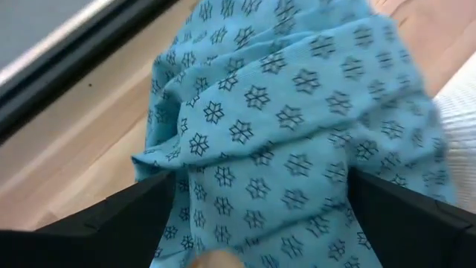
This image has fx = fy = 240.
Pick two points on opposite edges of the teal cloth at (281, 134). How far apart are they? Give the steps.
Real span ≈ 16.1 cm
Edges: (146, 134), (443, 134)
Span in the image = 443 - 146 = 297 px
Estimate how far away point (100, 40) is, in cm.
16.8
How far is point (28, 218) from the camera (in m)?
0.171
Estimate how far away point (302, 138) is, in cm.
9.4
